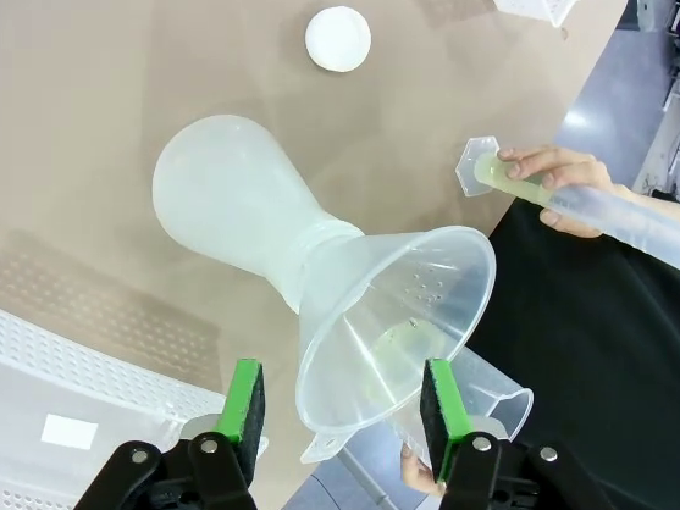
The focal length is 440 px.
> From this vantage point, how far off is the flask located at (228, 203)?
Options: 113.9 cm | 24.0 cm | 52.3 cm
24.0 cm
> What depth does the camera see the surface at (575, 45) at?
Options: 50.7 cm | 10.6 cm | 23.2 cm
50.7 cm
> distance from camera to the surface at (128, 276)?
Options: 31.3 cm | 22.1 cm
31.3 cm
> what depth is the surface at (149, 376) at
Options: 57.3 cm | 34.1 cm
34.1 cm
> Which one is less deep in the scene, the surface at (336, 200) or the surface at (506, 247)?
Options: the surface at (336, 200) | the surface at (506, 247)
the surface at (336, 200)
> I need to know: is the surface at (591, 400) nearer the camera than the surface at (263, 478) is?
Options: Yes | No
Yes
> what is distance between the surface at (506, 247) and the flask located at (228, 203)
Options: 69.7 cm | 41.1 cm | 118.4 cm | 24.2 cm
41.1 cm
